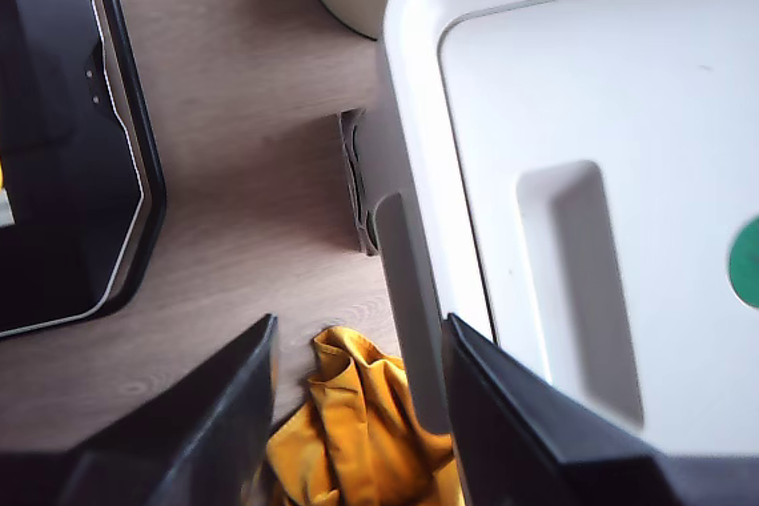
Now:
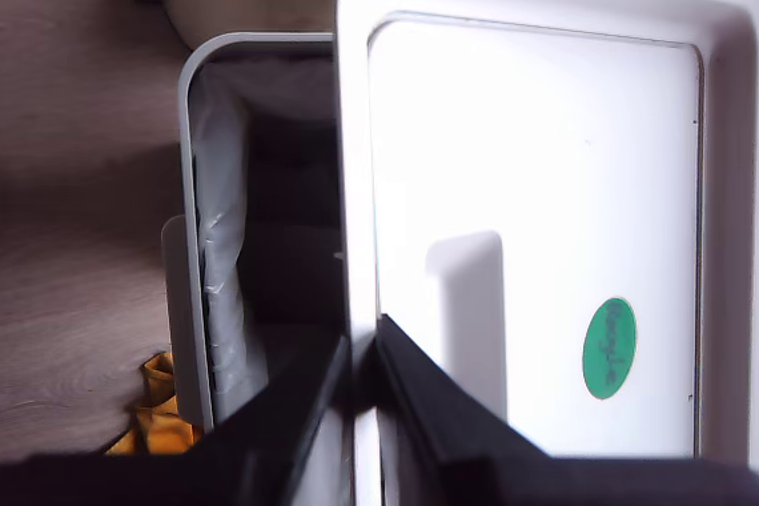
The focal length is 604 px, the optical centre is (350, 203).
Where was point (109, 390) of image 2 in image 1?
[283, 364]
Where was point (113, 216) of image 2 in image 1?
[273, 193]
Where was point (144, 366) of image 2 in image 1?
[314, 341]
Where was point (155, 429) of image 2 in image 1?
[328, 403]
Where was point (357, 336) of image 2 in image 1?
moved
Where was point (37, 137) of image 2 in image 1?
[199, 121]
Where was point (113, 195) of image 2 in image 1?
[272, 172]
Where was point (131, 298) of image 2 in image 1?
[296, 274]
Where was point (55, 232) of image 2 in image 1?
[221, 212]
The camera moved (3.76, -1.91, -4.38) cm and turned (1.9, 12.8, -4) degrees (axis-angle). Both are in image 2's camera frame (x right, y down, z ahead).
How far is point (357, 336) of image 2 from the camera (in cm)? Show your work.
In image 1: it moved, so can't triangulate
Estimated depth: about 11.7 cm
